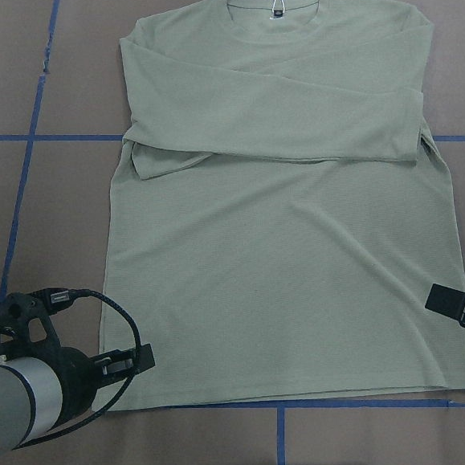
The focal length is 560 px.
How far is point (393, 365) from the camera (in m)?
0.774
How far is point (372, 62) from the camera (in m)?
0.944
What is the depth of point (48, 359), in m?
0.548
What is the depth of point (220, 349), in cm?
78.0
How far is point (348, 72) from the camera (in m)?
0.939
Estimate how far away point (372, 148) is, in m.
0.879
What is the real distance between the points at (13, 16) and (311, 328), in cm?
74.3
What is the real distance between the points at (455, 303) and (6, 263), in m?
0.643
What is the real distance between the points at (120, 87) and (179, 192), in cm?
21.8
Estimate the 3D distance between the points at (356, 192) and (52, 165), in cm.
47.5
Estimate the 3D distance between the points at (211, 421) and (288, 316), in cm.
17.2
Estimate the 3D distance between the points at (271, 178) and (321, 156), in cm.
8.7
